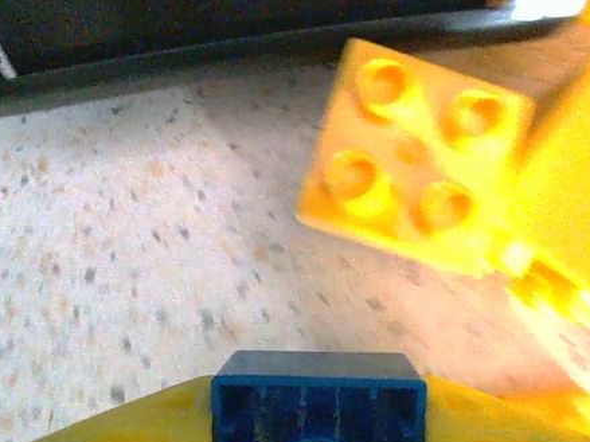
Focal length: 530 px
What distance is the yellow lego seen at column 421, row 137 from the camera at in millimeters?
86

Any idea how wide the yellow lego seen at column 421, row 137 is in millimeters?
31

